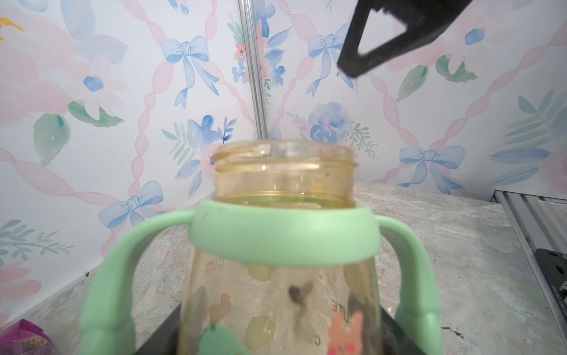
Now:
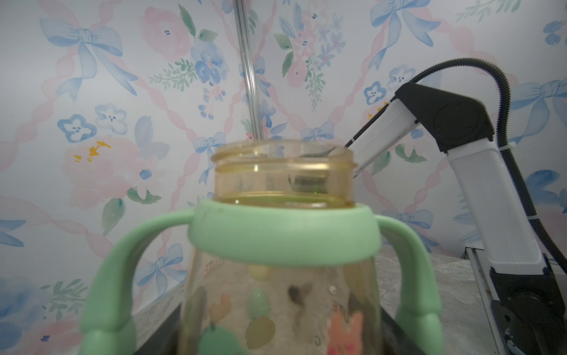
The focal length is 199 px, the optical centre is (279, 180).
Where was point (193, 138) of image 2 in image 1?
[161, 38]
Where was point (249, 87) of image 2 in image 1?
out of view
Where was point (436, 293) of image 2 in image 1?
moved
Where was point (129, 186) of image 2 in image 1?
[70, 99]
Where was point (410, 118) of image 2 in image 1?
moved
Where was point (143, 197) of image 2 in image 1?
[95, 117]
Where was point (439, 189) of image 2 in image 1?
[484, 119]
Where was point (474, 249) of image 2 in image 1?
[506, 193]
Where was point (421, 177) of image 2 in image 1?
[463, 104]
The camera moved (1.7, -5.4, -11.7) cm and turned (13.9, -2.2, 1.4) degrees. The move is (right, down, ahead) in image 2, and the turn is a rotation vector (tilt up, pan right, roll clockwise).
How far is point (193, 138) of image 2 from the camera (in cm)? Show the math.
Match in image 1: (161, 38)
Lens distortion: small, but non-square pixels can throw off triangulation
Depth: about 67.1 cm
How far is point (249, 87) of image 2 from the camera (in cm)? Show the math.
Match in image 1: out of view, so can't triangulate
Depth: about 83.6 cm
